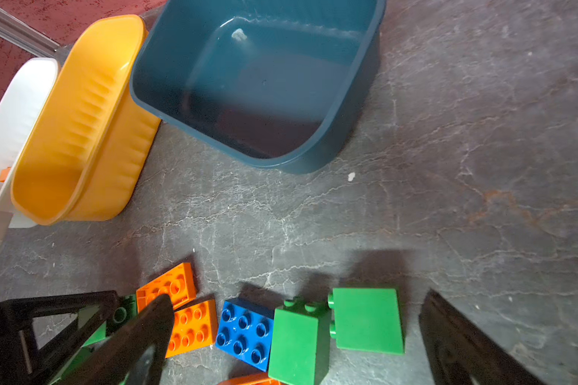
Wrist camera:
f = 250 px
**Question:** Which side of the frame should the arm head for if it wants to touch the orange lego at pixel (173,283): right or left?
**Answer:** Left.

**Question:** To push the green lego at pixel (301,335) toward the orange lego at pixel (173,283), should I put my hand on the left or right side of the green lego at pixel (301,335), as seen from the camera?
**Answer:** Right.

